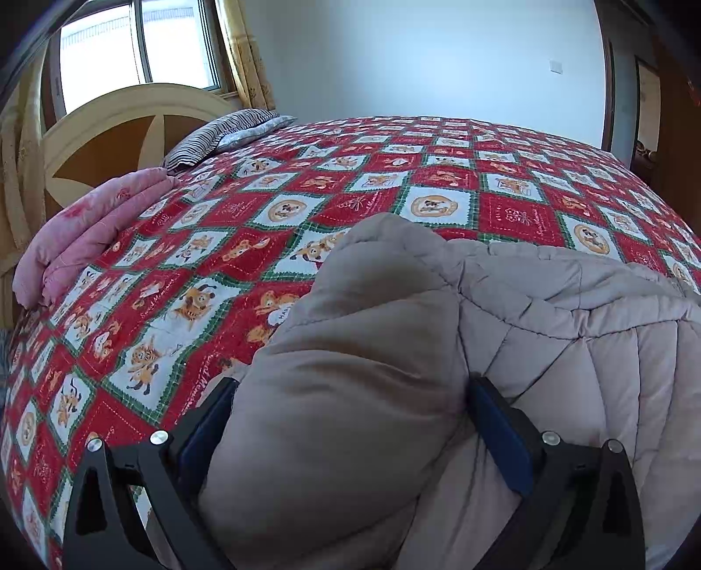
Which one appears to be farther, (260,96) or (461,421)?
(260,96)

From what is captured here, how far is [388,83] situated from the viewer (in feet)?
4.87

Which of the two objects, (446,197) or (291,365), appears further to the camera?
(446,197)

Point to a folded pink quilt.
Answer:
(83, 232)

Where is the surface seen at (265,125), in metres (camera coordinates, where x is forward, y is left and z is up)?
(1.018, 0.414, 0.829)

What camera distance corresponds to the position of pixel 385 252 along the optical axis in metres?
0.12

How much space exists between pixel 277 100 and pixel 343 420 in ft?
8.37

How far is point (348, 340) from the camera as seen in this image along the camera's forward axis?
93 mm

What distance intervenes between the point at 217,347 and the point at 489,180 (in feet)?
1.26

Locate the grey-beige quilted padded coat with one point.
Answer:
(547,333)

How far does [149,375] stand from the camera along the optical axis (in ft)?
0.56

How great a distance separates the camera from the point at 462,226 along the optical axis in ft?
0.80

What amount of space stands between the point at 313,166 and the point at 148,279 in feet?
1.17

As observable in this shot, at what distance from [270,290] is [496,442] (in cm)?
20.2

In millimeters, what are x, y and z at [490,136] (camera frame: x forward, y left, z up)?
(552, -365, 441)

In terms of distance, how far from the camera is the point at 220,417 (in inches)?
3.22

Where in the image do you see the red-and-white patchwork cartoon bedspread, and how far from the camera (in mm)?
(306, 210), 326 mm

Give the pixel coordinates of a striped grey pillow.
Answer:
(219,136)

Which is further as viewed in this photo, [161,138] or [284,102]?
[284,102]

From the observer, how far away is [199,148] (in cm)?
82.1

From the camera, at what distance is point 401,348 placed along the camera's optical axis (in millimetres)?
96

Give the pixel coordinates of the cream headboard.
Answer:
(114, 114)
